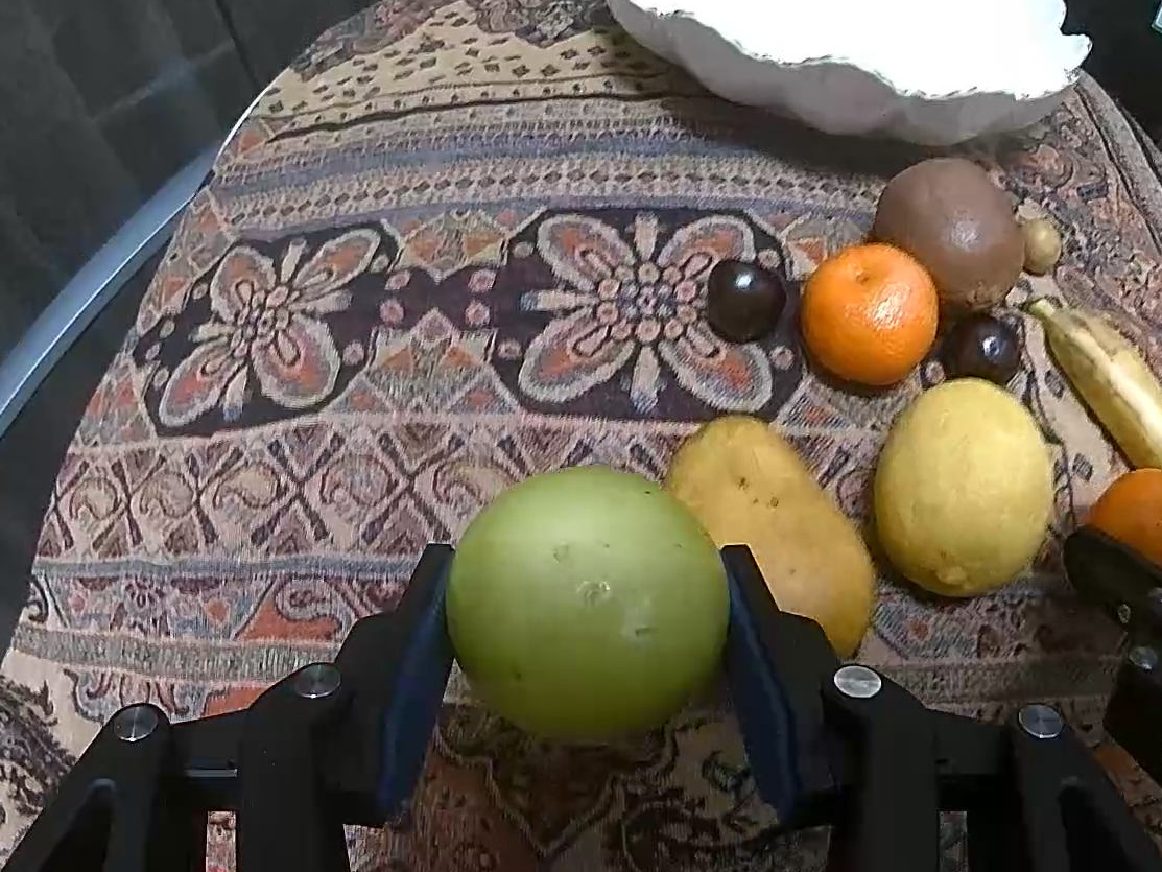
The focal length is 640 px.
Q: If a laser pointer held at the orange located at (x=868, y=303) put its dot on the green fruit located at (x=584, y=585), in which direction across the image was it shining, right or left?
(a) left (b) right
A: a
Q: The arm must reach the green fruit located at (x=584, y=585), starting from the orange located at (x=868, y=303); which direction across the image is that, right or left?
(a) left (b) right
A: a
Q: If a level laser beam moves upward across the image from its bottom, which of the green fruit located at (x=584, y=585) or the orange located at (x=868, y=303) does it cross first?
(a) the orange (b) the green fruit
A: b
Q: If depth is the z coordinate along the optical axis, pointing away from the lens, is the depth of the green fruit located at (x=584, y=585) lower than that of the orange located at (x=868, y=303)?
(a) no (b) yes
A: b
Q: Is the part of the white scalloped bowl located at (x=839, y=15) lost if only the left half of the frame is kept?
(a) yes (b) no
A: a
